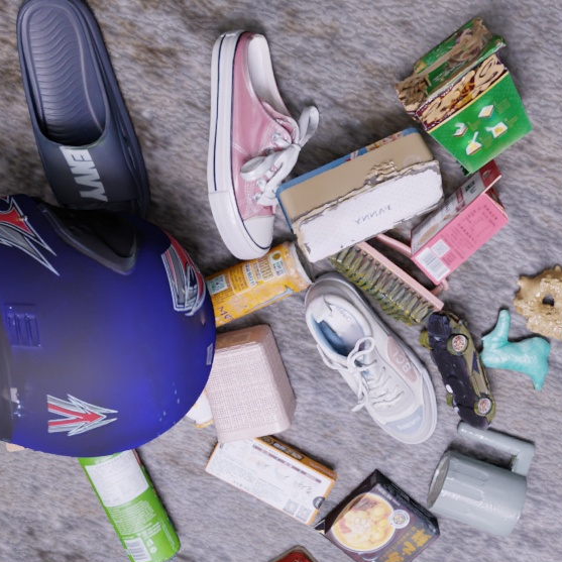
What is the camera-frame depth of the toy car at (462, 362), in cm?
110.0
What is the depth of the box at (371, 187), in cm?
98.7
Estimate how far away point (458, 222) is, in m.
0.978
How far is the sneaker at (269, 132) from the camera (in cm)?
98.2
